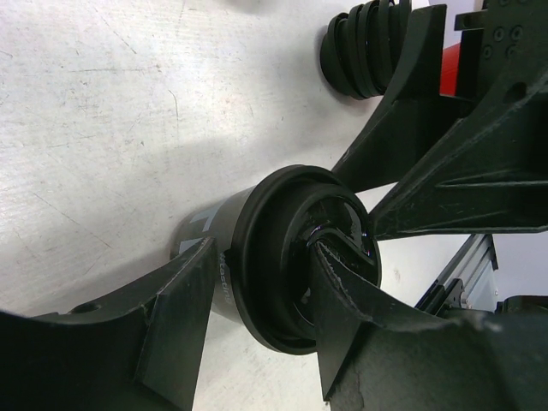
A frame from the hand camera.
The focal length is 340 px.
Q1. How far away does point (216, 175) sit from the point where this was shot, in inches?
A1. Point (216, 175) sits about 9.6 in away.

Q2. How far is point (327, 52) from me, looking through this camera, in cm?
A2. About 33.2 cm.

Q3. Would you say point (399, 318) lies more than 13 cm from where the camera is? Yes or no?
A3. No.

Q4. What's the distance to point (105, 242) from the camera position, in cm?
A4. Estimated at 18.9 cm.

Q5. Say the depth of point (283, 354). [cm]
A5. Its depth is about 27.4 cm.

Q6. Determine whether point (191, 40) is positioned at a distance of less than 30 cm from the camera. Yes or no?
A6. Yes.

